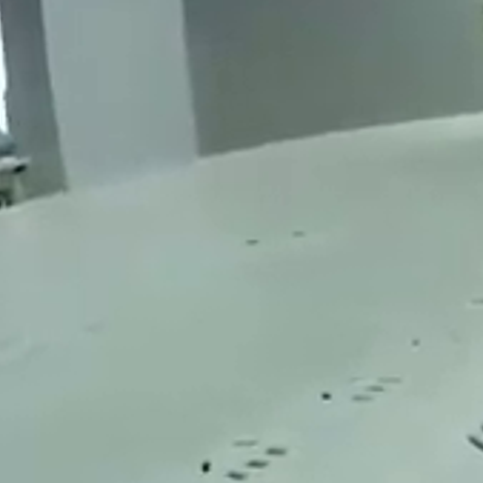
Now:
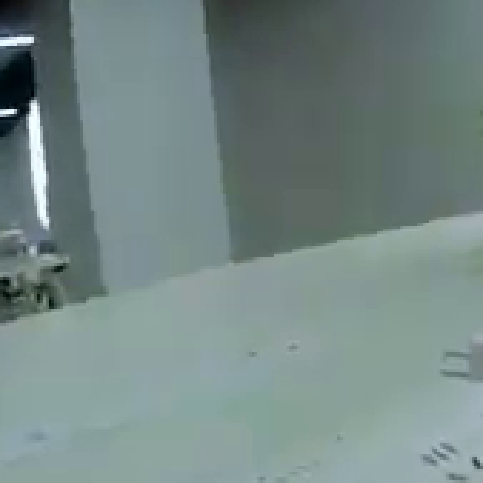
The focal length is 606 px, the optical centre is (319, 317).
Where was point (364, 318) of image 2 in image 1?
[374, 209]
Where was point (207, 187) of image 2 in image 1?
[174, 87]
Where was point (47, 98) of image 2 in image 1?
[8, 2]
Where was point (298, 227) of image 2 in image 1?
[266, 129]
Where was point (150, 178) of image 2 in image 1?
[115, 78]
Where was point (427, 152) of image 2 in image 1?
[404, 56]
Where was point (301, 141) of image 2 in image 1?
[272, 42]
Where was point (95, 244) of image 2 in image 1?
[57, 145]
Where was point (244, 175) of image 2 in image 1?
[211, 77]
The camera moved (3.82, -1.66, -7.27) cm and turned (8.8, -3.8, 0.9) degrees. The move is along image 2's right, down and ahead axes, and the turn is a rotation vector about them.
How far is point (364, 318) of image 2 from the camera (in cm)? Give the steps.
In image 1: (374, 209)
Lens distortion: small
Corrected for the turn = (374, 209) rotated by (-8.8, 3.8, -0.9) degrees = (413, 302)
Parallax in x = 413 - 364 = 49 px
Pixels from centre = 413 - 319 = 94 px
Depth = (focal length * move right - pixels from centre * move ahead) / parallax = (606 * 3.82 - 94 * (-7.27)) / 49 = (2314.92 - (-683.38)) / 49 = 2998.3 / 49 = 61.2 cm
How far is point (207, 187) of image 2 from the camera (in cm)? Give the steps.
In image 1: (174, 87)
Lens distortion: too large to triangulate
Estimated depth ≈ 299.8 cm
